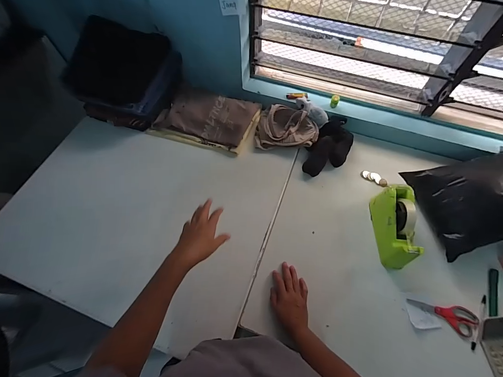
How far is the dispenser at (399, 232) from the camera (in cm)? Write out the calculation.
Edges: (387, 185), (401, 268)
Actual span: about 22.2 cm
Span in the image = sqrt((401 - 387)^2 + (268 - 185)^2) = 84 px
Focal length: about 240 px
Depth = focal length * actual span / span in the image = 240 * 22.2 / 84 = 63.4 cm
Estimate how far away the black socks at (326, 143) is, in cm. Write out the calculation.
Edges: (346, 118), (311, 177)
Actual span: about 22.0 cm
Span in the image = sqrt((346 - 311)^2 + (177 - 118)^2) = 69 px
Depth = focal length * actual span / span in the image = 240 * 22.0 / 69 = 76.5 cm
